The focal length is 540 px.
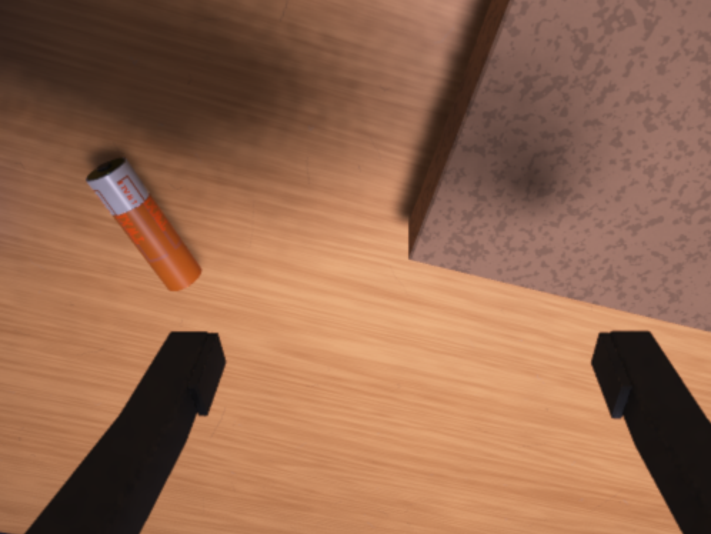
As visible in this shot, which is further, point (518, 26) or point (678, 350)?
point (678, 350)

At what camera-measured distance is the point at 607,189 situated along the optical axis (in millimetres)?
152

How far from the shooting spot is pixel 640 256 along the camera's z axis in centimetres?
16.7

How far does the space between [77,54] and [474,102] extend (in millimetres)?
119

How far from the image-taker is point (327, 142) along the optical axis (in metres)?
0.17

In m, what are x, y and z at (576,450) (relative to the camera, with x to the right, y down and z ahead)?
(0.112, 0.093, 0.273)

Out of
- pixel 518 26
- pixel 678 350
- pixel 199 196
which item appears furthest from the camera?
pixel 678 350

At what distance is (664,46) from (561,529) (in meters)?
0.29

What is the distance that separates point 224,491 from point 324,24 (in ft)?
0.89

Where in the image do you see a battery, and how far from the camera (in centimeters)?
[144,223], 18.6 centimeters

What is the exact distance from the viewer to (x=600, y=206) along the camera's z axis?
15.6cm

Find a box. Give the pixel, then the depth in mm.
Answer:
(650,109), 136 mm

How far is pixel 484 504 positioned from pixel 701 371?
0.473ft

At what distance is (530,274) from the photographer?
0.574 feet

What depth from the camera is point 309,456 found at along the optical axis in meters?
0.29

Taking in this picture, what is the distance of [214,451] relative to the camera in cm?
29.7

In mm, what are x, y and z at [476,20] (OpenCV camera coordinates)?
(34, -69, 146)

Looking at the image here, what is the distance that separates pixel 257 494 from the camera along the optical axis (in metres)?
0.32
